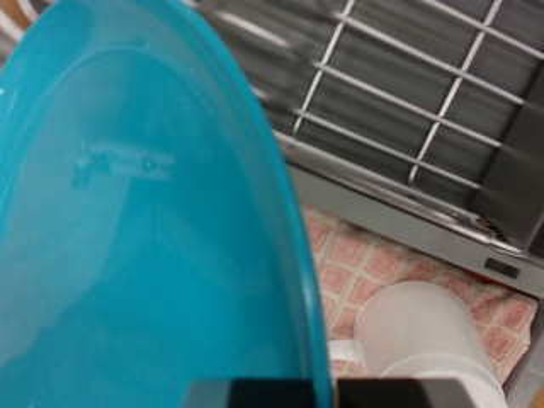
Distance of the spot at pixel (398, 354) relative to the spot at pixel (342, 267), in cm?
Roughly 6.7 centimeters.
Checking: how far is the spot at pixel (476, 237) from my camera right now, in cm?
Roughly 28.0 centimeters.
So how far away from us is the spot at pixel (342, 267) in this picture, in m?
Roughly 0.303 meters.
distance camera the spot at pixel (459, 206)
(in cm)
Roughly 35.4 centimeters.
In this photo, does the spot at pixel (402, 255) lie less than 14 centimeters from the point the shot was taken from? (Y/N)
N.
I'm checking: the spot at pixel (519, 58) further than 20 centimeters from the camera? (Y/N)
Y.
